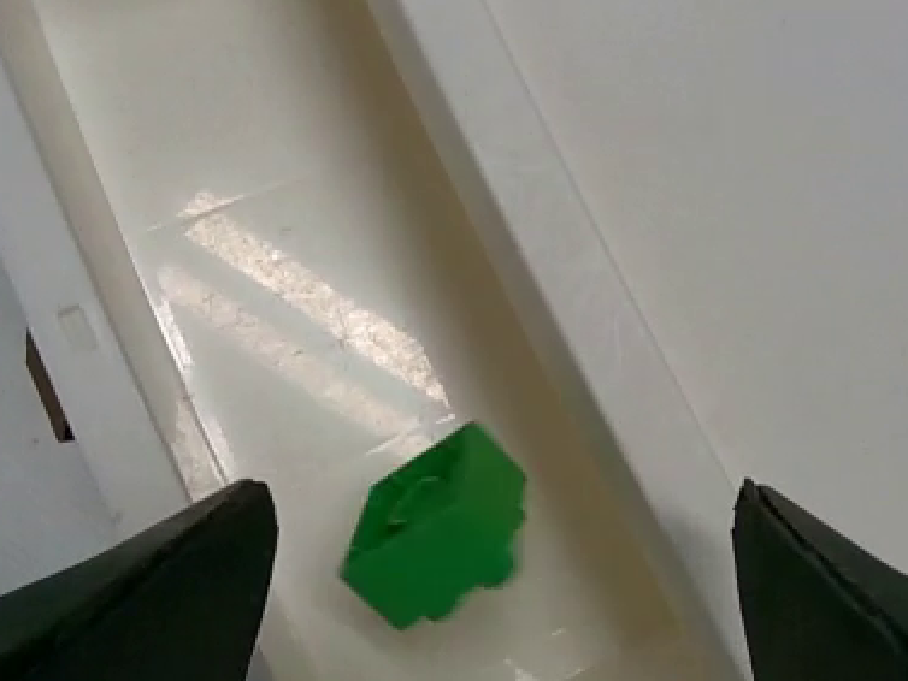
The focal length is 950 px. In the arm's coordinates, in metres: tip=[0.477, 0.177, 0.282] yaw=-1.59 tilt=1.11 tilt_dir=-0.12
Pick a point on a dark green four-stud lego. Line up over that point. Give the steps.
Dark green four-stud lego: pixel (441, 518)
Where the gripper would land: (451, 533)
Gap right in the image ~ -0.003 m
Gap up in the image ~ 0.003 m
Image right, in the arm's axes = (cos(yaw), sin(yaw)) = (cos(-1.59), sin(-1.59)) = (-0.019, -1.000)
Image up, in the arm's axes = (-sin(yaw), cos(yaw)) = (1.000, -0.019)
Move = gap right * image right + gap up * image up = -0.003 * (-0.019, -1.000) + 0.003 * (1.000, -0.019) = (0.003, 0.003) m
New position = tip + move = (0.477, 0.177) + (0.003, 0.003) = (0.480, 0.180) m
Length of the move = sqrt(0.003**2 + 0.003**2) = 0.004 m
Lined up before the move (within 0.02 m)? 0.004 < 0.02, so yes
